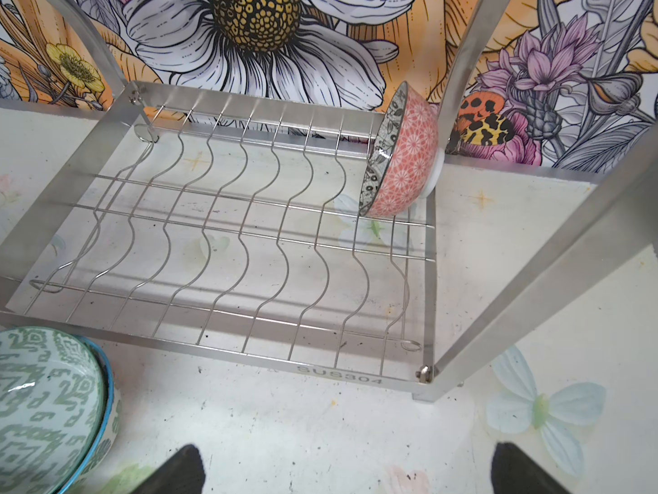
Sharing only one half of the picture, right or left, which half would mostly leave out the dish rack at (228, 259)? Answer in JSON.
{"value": "right"}
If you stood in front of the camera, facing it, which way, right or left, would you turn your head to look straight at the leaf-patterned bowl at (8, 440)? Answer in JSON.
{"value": "right"}
